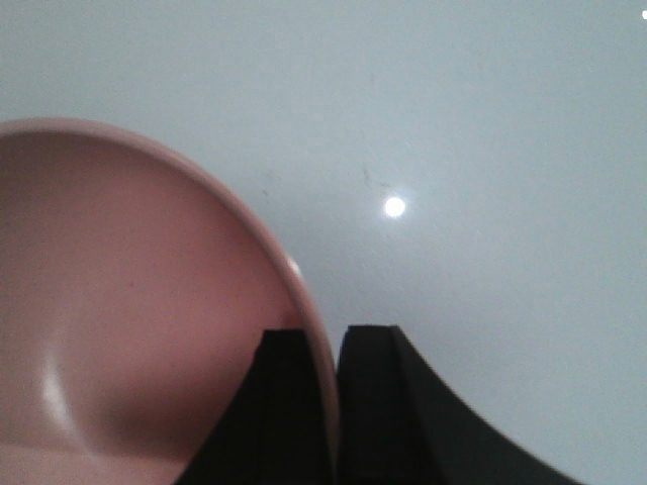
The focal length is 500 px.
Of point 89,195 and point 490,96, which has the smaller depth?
Point 89,195
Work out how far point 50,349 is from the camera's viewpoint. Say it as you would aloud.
Six inches
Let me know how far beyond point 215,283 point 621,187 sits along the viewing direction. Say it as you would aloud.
Seven inches
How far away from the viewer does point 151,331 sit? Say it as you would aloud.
Six inches
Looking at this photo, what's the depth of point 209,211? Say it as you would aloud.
Five inches
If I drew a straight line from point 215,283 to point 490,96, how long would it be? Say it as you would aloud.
Twelve inches
